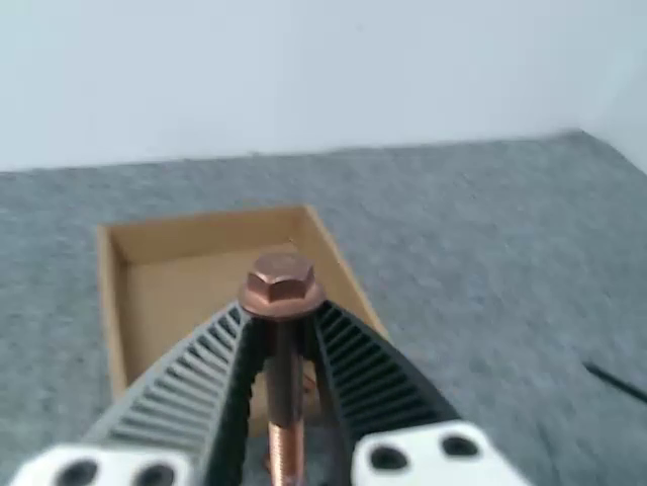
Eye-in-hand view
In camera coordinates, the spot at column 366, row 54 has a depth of 55.4 centimeters.
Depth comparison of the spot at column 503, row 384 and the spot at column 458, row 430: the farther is the spot at column 503, row 384.
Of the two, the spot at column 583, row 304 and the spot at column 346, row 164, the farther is the spot at column 346, row 164.
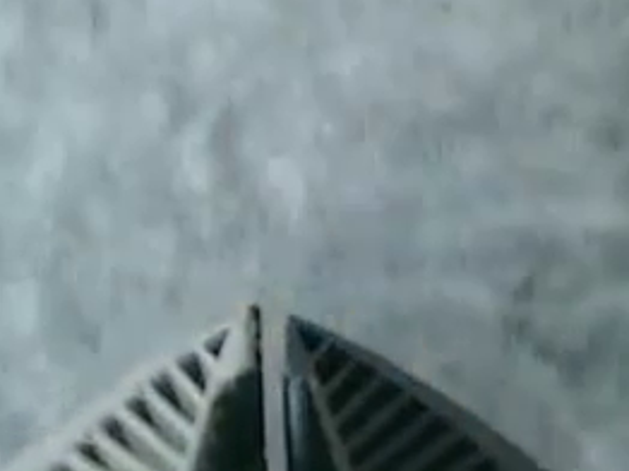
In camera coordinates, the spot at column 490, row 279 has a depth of 17.2 centimeters.
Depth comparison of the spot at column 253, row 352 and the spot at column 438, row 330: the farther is the spot at column 438, row 330.
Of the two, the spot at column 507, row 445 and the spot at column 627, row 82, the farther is the spot at column 627, row 82.
